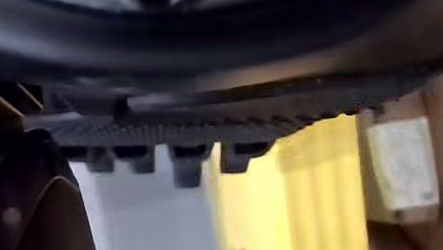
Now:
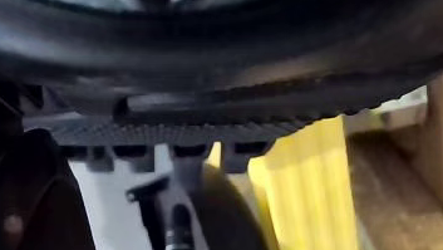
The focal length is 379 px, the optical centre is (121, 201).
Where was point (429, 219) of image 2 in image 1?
out of view
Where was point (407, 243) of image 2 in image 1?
out of view
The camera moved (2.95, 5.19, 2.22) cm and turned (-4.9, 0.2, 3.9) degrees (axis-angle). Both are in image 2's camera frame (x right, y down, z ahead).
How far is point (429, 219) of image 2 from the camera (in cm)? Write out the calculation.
Same point in image 1: out of view, so can't triangulate
Estimated depth ≈ 45.6 cm
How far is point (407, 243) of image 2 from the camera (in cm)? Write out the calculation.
Same point in image 1: out of view, so can't triangulate
Estimated depth ≈ 44.6 cm
